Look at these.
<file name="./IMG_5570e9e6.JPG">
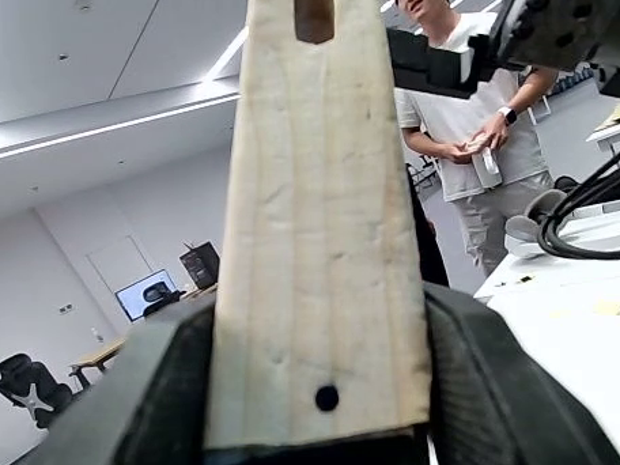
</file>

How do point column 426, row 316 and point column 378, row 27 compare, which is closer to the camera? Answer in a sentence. The closer one is point column 426, row 316.
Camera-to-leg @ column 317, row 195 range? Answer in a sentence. Its depth is about 8.3 centimetres.
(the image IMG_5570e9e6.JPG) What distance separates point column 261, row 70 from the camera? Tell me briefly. Depth: 9.5 centimetres.
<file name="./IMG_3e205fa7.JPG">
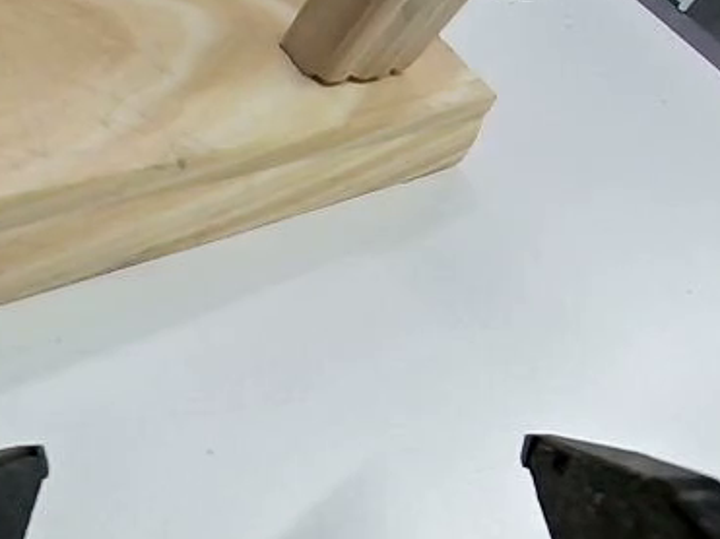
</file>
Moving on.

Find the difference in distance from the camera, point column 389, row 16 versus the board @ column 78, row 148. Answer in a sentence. Point column 389, row 16 is 4.6 centimetres farther back.
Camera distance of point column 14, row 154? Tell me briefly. 12.2 centimetres.
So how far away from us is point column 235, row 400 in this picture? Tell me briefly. About 13.3 centimetres from the camera.
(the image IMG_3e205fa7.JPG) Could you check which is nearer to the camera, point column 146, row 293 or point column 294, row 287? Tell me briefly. Point column 146, row 293, I think.
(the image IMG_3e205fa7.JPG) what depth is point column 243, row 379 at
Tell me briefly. Looks like 13.8 centimetres.
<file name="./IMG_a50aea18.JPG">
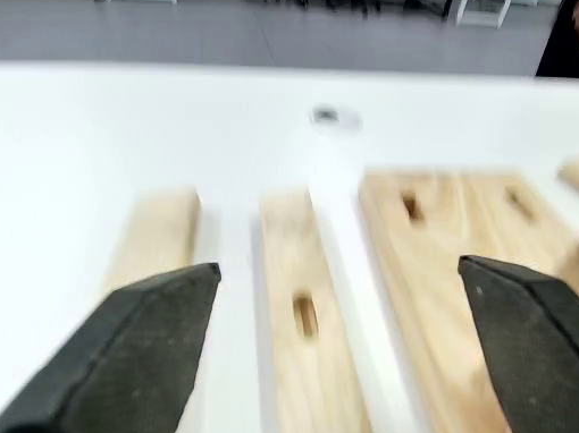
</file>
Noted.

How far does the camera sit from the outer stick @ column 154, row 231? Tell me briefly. Roughly 23.3 centimetres from the viewpoint.
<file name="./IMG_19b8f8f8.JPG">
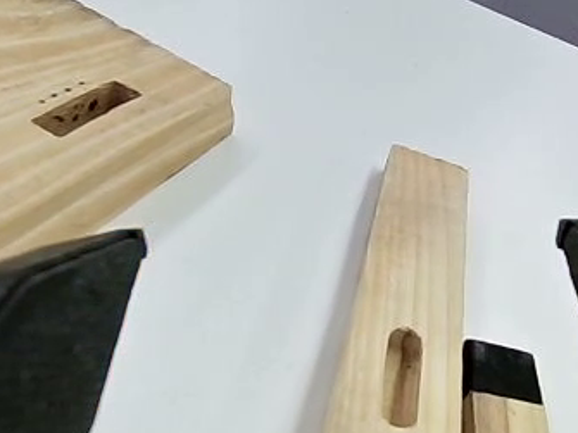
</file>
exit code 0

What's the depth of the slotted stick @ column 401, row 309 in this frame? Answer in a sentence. It's roughly 15.5 centimetres from the lens.
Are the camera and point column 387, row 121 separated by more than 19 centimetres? yes
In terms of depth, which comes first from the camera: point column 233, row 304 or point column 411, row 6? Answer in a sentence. I'd say point column 233, row 304.
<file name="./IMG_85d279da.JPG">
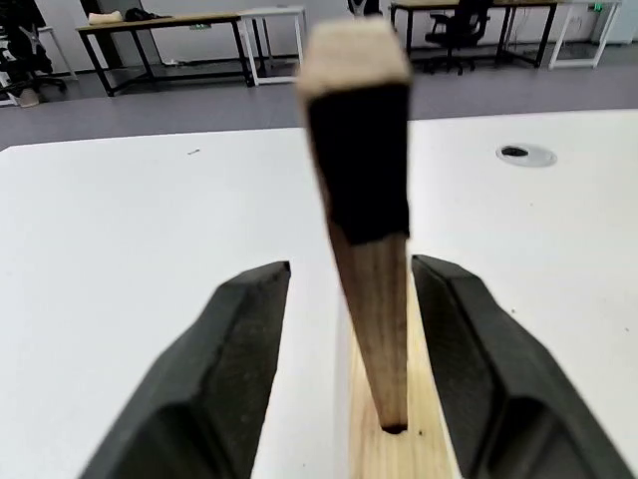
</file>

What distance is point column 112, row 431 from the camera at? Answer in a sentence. It's roughly 4.7 centimetres from the lens.
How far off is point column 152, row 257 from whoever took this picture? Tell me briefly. Around 26.8 centimetres.
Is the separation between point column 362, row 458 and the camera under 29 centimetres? yes
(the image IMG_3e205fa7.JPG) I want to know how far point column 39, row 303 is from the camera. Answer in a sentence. The camera is 13.1 centimetres from point column 39, row 303.
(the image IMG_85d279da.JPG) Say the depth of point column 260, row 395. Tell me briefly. Estimated at 7.6 centimetres.
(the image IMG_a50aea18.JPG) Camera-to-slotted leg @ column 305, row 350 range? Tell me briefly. Roughly 17.1 centimetres.
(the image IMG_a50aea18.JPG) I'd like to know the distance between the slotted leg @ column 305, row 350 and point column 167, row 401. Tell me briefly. Around 11.2 centimetres, point to point.
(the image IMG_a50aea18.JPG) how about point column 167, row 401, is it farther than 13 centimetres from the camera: no
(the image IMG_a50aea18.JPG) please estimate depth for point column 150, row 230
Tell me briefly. Around 23.4 centimetres.
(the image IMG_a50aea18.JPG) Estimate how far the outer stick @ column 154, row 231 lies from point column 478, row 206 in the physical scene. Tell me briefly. Around 24.6 centimetres.
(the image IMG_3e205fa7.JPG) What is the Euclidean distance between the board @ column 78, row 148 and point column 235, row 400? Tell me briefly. 6.5 centimetres
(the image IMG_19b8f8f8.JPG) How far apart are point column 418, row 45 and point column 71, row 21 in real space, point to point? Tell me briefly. Roughly 19.6 centimetres in a straight line.
